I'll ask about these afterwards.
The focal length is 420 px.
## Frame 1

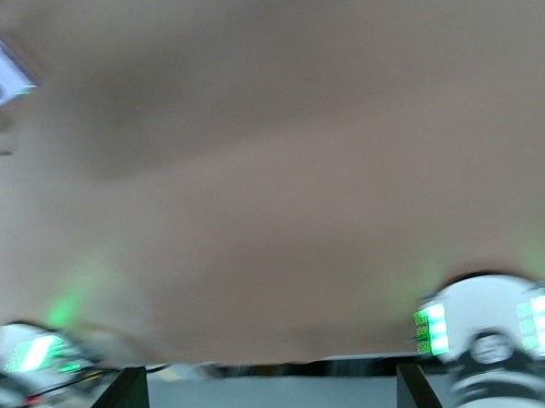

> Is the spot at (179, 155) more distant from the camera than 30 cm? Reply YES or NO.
YES
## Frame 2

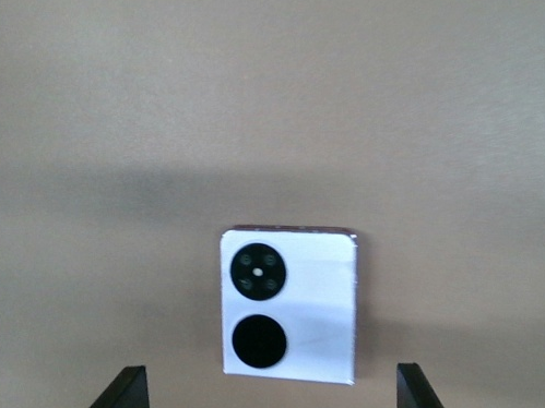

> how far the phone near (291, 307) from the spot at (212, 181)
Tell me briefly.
Best guess: 8.4 cm.
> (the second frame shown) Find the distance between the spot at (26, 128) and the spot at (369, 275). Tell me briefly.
approx 22.8 cm
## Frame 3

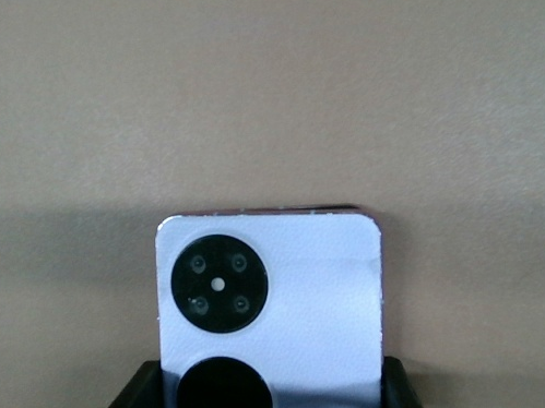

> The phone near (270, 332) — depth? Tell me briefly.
Approximately 13.1 cm.
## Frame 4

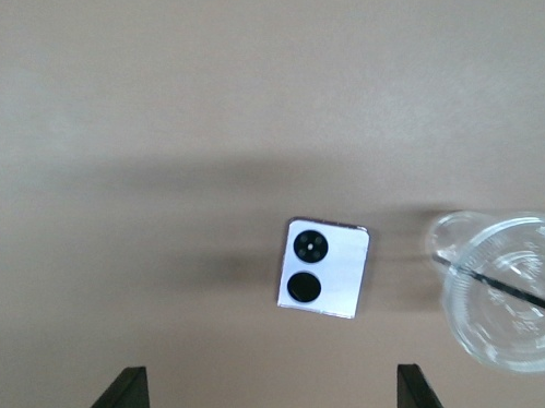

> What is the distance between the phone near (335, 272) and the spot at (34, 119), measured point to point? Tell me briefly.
I get 31.9 cm.
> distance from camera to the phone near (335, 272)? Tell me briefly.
Close to 38.4 cm.
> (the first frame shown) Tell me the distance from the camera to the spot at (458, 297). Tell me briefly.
Maybe 60.3 cm.
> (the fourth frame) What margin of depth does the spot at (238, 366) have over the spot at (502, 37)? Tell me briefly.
That's about 7.9 cm.
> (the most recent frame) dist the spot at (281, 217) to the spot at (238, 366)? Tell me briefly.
They're about 16.0 cm apart.
